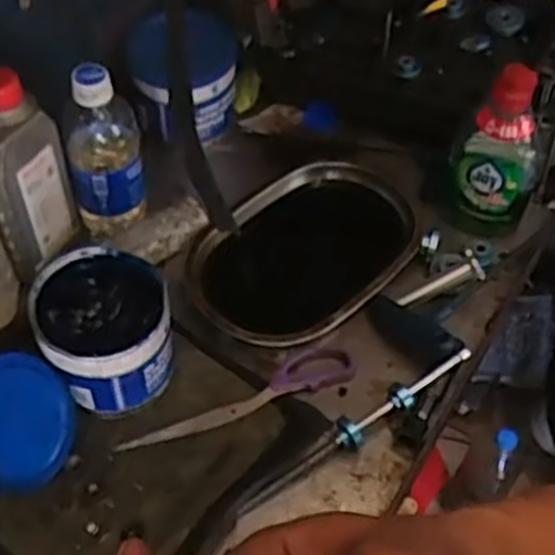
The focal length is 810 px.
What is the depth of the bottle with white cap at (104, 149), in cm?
68.6
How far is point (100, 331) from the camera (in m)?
0.588
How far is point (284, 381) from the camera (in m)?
0.644
